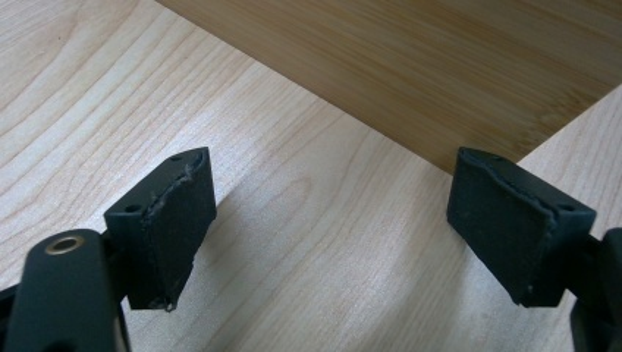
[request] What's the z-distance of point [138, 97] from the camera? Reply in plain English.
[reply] The picture puts point [138, 97] at a depth of 12 centimeters.
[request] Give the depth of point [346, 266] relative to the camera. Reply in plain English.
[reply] The distance from the camera to point [346, 266] is 9 centimeters.
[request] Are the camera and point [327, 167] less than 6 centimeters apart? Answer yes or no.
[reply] no
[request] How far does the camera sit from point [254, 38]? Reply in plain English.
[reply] The camera sees point [254, 38] at a depth of 12 centimeters.
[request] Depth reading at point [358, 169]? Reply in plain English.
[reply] From the viewpoint of this photo, point [358, 169] is 11 centimeters away.
